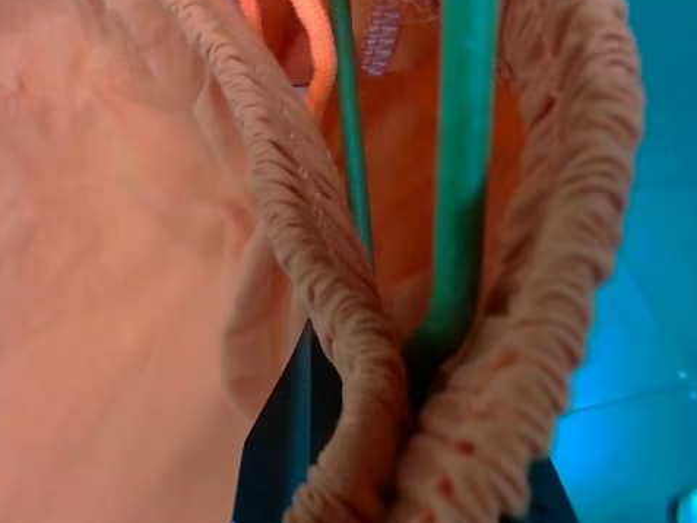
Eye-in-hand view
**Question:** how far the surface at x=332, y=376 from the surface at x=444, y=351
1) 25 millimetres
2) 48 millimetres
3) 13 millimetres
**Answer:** 3

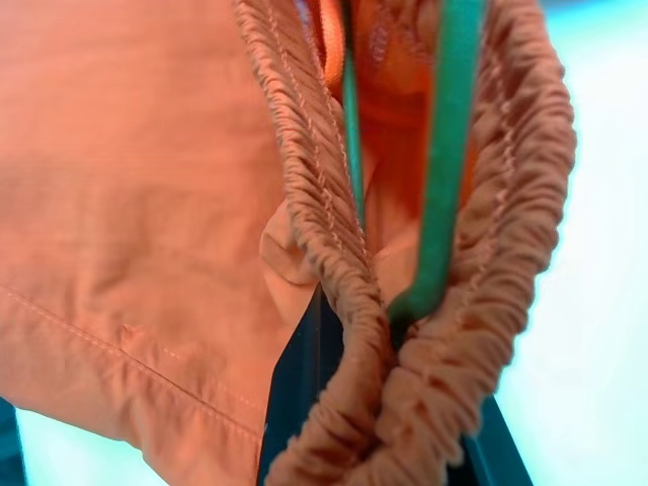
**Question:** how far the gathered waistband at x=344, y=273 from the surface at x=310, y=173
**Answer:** 20 millimetres

